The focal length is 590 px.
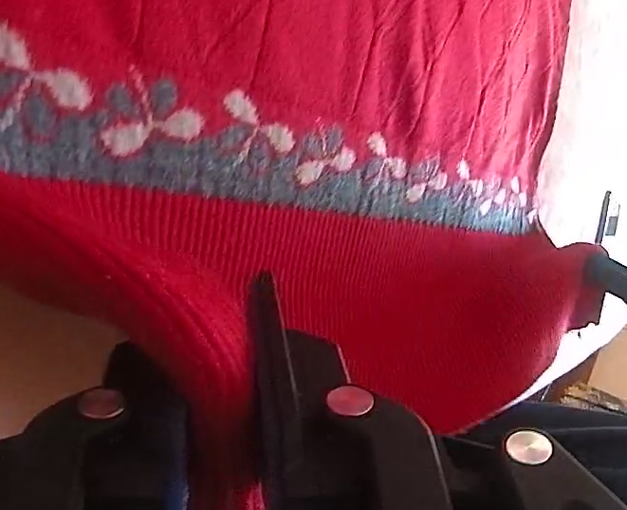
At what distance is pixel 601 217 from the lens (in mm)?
598

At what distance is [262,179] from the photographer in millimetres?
192

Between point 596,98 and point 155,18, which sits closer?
point 155,18

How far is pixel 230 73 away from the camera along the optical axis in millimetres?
170

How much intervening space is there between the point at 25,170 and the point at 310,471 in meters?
0.103

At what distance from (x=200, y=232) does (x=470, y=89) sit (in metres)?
0.179

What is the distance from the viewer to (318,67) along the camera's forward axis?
19.8 centimetres

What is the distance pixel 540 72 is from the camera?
357 mm

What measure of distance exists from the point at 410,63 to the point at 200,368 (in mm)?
189

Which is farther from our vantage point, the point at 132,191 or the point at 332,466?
the point at 132,191

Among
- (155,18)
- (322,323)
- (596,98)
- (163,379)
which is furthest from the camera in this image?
(596,98)

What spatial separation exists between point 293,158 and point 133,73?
0.232ft

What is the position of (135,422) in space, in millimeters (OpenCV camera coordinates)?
(-25, 25, 80)

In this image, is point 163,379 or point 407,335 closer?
point 163,379

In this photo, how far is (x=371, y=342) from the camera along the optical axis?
234 millimetres

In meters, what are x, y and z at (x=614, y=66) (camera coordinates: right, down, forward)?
(0.319, -0.175, 0.524)

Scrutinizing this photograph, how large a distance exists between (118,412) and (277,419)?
0.022 m

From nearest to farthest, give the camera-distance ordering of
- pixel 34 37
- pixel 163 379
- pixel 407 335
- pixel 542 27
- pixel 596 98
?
pixel 163 379
pixel 34 37
pixel 407 335
pixel 542 27
pixel 596 98

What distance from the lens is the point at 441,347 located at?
0.254 m

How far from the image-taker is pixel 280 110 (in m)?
0.190

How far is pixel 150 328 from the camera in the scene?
9.1cm

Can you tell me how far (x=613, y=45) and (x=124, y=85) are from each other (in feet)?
1.757

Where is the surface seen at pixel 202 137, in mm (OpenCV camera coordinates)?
(-33, -35, 169)
